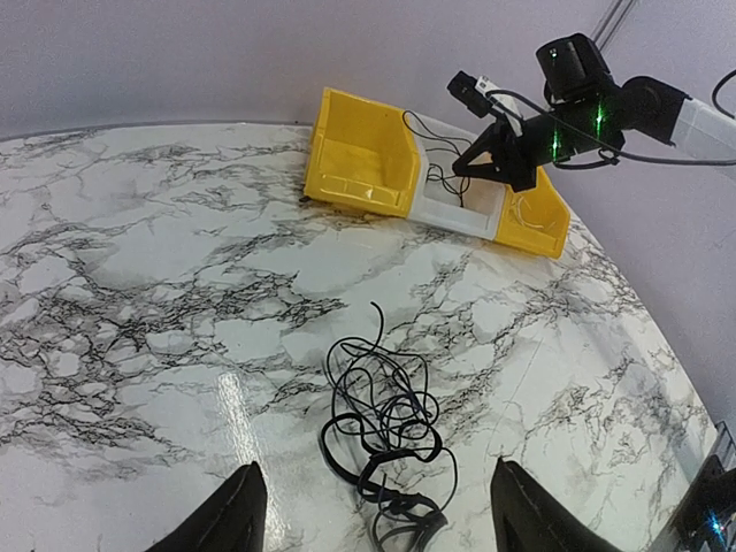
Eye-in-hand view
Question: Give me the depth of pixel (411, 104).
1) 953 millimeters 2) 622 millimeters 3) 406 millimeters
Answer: 2) 622 millimeters

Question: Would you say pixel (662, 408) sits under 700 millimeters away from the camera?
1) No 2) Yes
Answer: 2) Yes

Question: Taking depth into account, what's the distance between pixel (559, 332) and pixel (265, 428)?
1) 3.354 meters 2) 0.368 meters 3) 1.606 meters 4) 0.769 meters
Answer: 2) 0.368 meters

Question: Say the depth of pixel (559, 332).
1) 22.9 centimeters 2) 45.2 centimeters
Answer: 2) 45.2 centimeters

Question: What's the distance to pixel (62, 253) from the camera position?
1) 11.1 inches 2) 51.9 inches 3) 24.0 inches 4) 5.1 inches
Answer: 1) 11.1 inches

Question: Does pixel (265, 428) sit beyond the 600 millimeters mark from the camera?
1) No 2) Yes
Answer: 1) No

